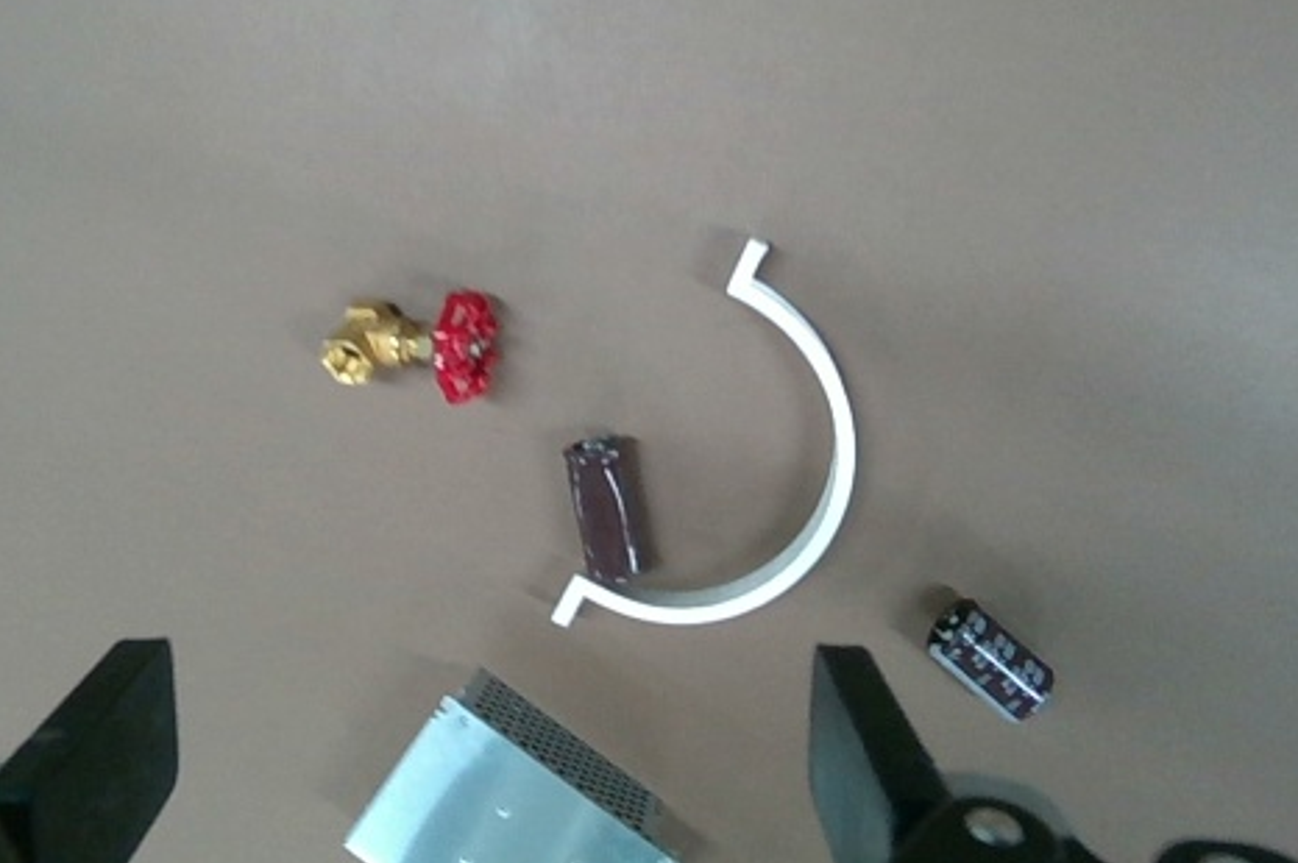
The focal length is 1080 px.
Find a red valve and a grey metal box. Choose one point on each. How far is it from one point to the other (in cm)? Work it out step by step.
Red valve: pixel (469, 324), depth ≈ 47.6 cm
Grey metal box: pixel (505, 825), depth ≈ 49.6 cm
Offset across the image ≈ 23.2 cm
Depth offset = 49.6 - 47.6 = 2.0 cm
Total distance = sqrt(offset across the image^2 + depth offset^2) = sqrt(23.2^2 + 2.0^2) = 23.3 cm
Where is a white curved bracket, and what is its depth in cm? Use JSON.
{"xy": [714, 602], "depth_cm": 48.7}
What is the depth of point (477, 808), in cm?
49.7
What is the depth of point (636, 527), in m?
0.494
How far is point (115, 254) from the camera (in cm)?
54.3
